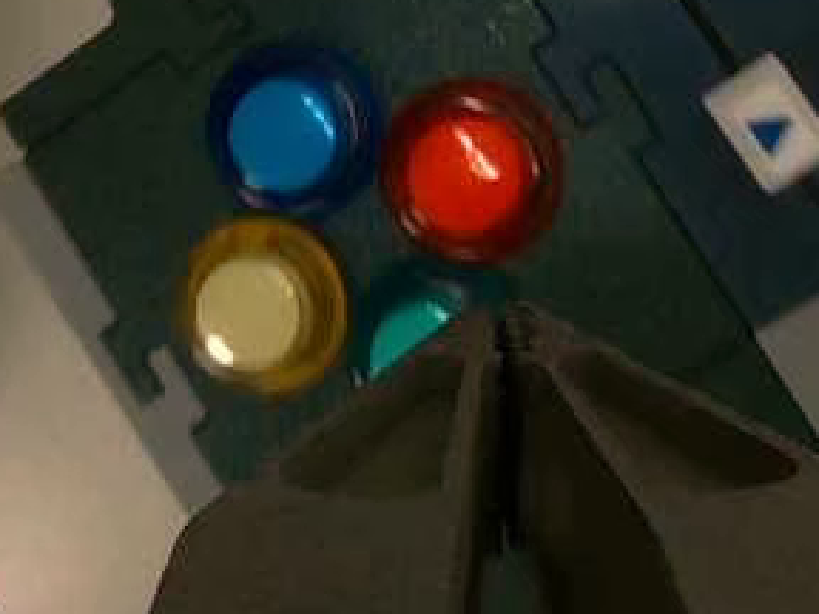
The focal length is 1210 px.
[INFO] the blue button at column 282, row 123 est. width (cm): 2.0
[INFO] distance camera to the blue button at column 282, row 123 (cm): 21.3
